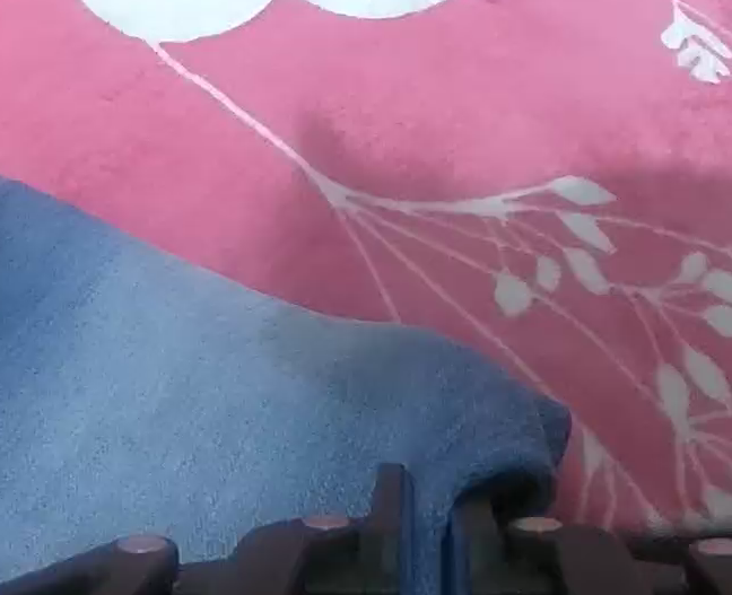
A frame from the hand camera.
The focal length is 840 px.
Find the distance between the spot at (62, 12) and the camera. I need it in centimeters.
33.9 centimeters.
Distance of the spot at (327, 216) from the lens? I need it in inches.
11.1 inches.
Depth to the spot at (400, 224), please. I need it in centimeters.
28.3 centimeters.
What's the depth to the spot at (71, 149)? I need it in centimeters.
29.5 centimeters.
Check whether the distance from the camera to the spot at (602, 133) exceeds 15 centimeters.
Yes.
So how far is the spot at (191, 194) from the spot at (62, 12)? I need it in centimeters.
12.6 centimeters.
